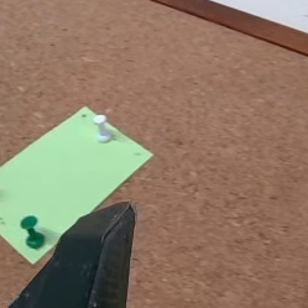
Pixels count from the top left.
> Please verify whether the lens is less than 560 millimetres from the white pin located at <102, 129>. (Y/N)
Y
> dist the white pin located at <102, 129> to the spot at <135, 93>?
36 millimetres
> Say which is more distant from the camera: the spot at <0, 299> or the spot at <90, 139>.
the spot at <90, 139>
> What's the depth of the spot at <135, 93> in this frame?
262 millimetres
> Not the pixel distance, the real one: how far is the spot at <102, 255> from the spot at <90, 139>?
170 millimetres
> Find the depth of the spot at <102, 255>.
75 millimetres
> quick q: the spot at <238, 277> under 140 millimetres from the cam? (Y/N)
N
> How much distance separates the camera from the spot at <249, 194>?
211 millimetres
